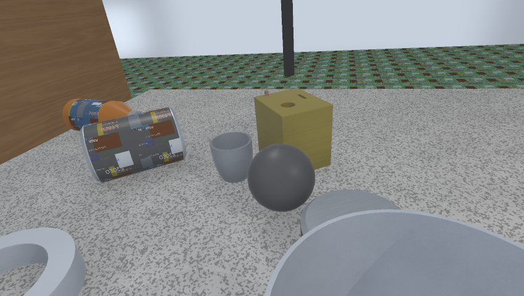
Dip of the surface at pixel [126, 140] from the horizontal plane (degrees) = 59
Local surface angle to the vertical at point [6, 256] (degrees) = 0
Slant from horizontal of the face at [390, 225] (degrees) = 90
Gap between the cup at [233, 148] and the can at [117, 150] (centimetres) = 4
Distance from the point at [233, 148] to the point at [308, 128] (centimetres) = 10
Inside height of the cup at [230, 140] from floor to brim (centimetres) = 4
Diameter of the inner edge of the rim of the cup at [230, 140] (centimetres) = 4
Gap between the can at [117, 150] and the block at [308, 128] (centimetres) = 10
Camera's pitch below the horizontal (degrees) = 28
